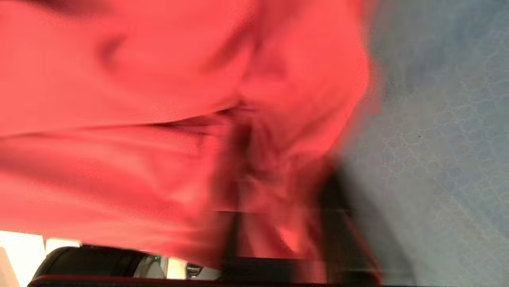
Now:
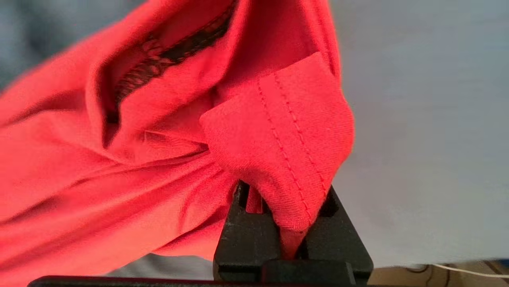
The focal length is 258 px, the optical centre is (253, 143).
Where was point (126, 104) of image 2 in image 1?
out of view
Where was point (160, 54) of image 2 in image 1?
out of view
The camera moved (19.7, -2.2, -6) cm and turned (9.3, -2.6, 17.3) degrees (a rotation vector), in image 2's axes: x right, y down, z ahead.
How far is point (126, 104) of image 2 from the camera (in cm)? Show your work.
Match in image 1: out of view, so can't triangulate
Depth by eye: about 13.7 cm
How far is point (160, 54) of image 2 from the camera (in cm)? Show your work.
Match in image 1: out of view, so can't triangulate
Depth by eye: about 13.1 cm
